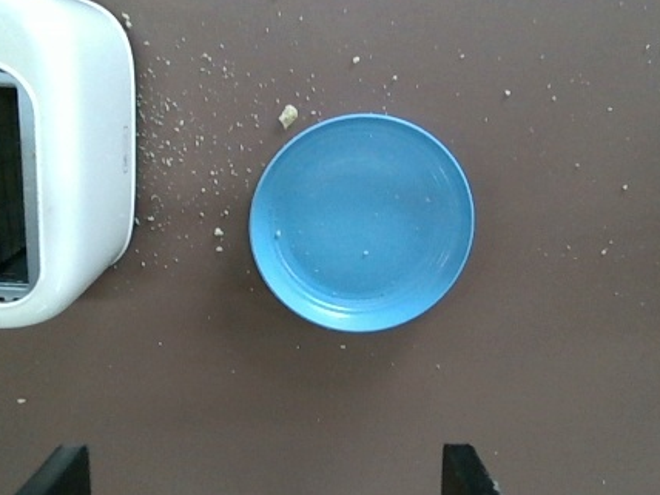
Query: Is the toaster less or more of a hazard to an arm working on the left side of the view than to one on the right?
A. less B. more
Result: B
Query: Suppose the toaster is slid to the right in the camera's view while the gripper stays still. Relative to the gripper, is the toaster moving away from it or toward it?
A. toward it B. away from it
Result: A
